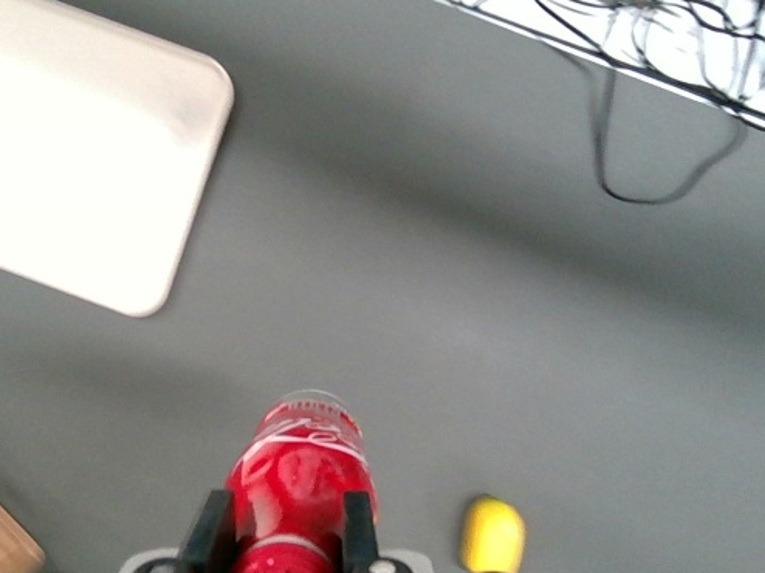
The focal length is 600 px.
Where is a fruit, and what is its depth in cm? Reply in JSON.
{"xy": [493, 533], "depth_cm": 57.4}
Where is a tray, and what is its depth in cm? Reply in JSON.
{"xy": [17, 163], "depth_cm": 60.5}
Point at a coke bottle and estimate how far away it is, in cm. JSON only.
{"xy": [293, 542], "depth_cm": 13.0}
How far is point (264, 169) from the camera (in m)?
0.597
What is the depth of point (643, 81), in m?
0.579
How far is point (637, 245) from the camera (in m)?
0.592
